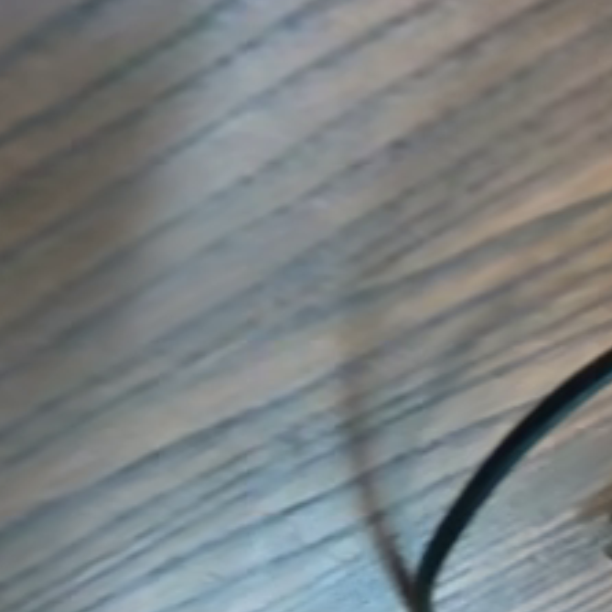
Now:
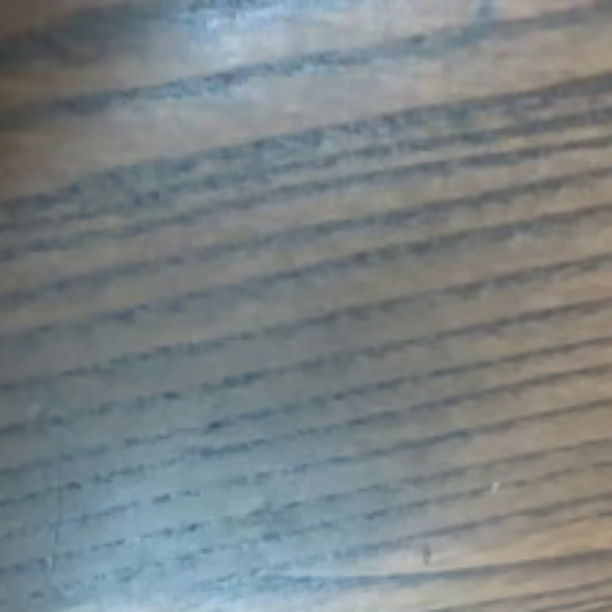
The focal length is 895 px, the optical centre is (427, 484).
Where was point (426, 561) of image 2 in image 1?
out of view
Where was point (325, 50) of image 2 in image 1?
out of view
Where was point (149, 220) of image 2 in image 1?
out of view
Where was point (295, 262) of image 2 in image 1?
out of view
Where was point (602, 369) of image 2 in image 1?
out of view
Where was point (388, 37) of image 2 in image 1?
out of view
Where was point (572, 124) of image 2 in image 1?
out of view
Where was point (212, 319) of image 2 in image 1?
out of view
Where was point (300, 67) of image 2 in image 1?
out of view
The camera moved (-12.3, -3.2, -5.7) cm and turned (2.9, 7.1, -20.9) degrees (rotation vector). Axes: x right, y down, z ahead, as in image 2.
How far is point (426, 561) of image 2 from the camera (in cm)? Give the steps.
In image 1: out of view, so can't triangulate
Estimated depth ≈ 19.0 cm
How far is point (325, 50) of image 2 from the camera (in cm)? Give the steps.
In image 1: out of view, so can't triangulate
Estimated depth ≈ 13.3 cm
